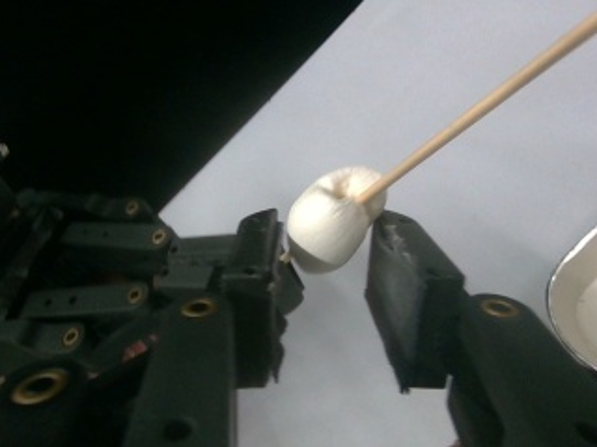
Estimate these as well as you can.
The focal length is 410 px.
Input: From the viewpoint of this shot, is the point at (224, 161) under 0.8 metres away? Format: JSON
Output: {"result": true}
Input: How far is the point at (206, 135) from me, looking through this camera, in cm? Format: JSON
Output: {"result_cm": 66.7}
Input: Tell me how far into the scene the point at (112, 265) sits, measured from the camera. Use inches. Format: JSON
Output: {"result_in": 6.6}
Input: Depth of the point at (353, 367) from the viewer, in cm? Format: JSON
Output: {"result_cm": 21.4}
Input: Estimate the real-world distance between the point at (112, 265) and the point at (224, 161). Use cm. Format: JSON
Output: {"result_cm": 25.0}
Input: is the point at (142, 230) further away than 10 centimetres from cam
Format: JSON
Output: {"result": true}
